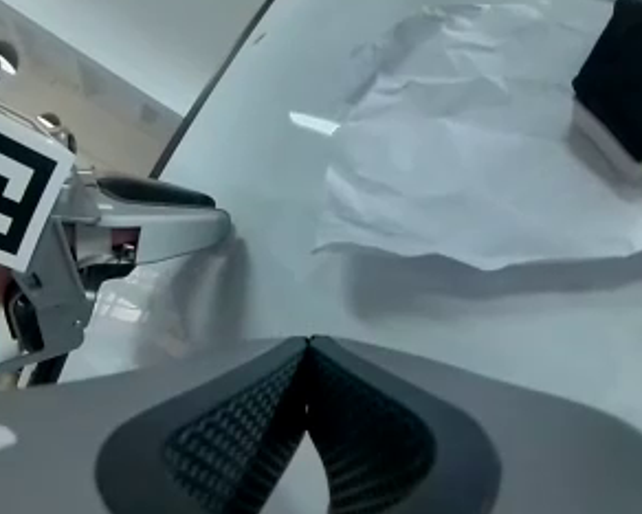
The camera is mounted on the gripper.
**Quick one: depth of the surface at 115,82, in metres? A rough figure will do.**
About 2.25 m.

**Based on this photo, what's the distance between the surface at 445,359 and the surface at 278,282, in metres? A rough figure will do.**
About 0.11 m.

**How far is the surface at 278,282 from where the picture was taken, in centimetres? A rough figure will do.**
About 22 cm.

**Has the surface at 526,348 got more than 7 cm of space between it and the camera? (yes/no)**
Yes.

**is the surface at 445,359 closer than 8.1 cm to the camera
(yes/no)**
No.

